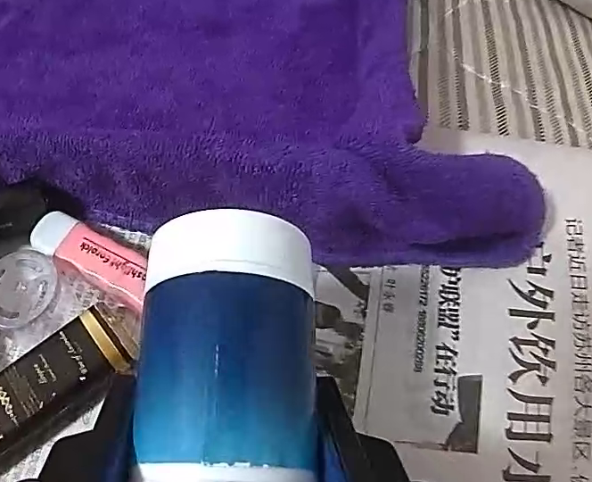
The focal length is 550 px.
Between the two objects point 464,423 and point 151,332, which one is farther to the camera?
point 464,423

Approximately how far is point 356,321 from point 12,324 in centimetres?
10.9

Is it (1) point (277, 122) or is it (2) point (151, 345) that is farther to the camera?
(1) point (277, 122)

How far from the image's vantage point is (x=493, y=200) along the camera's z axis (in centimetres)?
14.8

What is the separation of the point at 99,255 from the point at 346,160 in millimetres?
79

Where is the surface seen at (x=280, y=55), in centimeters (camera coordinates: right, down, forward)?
(-0.5, -7.5, 21.5)

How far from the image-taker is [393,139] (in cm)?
14.3

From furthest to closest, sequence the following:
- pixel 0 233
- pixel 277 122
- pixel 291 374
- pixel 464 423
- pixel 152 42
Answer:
pixel 152 42, pixel 277 122, pixel 0 233, pixel 464 423, pixel 291 374

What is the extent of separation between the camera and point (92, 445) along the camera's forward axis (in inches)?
3.26

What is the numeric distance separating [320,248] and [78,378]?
7.9 cm

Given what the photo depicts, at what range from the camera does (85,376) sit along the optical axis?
0.14 m

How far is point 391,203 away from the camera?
0.472ft

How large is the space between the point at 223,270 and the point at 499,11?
8.75 inches

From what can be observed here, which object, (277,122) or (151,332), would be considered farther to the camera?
(277,122)

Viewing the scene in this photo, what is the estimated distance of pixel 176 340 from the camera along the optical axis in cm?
9.5

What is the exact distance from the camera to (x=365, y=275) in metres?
0.17

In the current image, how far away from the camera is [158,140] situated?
147 mm

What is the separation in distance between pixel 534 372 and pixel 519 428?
0.02 m

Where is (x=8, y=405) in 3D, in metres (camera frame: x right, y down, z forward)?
(-0.079, 0.046, 0.133)

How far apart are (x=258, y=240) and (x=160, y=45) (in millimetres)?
152

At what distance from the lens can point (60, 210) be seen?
174 millimetres

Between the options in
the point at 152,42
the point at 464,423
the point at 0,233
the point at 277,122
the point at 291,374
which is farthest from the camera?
the point at 152,42

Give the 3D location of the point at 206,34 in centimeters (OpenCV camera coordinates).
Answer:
(-3.7, -9.0, 22.4)
